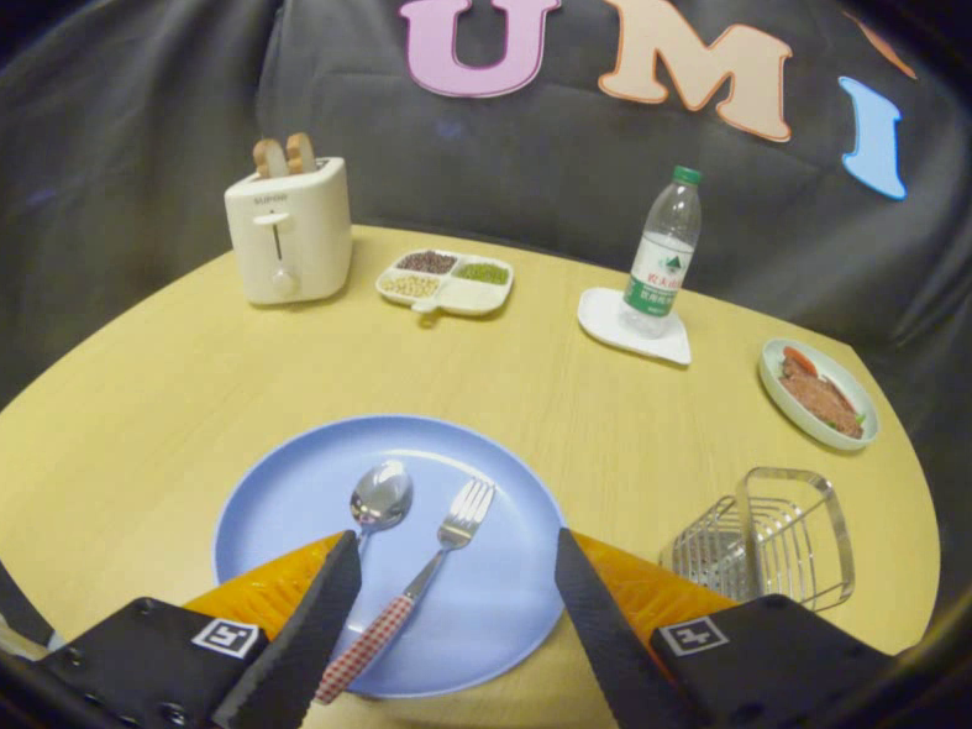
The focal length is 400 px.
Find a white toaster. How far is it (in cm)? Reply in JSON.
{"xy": [288, 234], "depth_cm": 37.7}
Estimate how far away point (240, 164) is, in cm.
68.3
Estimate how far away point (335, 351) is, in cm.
38.1
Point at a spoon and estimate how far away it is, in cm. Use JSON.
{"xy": [381, 494], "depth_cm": 24.8}
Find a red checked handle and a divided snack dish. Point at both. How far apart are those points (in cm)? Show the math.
Red checked handle: at (364, 646), depth ≈ 15.6 cm
Divided snack dish: at (446, 279), depth ≈ 48.5 cm
Offset across the image ≈ 29.7 cm
Depth offset = 48.5 - 15.6 = 32.9 cm
Distance = √(offset across the image² + depth offset²) = √(29.7² + 32.9²) = 44.3 cm
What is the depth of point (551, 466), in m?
0.288
